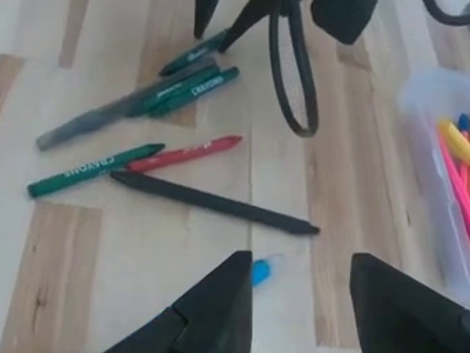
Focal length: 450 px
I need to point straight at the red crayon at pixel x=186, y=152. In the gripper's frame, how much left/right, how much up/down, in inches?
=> left 2.5 in and down 1.0 in
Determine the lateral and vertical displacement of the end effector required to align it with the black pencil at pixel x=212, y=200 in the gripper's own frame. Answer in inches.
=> left 1.7 in and down 2.1 in
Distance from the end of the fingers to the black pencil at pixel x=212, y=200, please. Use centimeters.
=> 19.2 cm
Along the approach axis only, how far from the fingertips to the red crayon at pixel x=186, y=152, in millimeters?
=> 199 mm
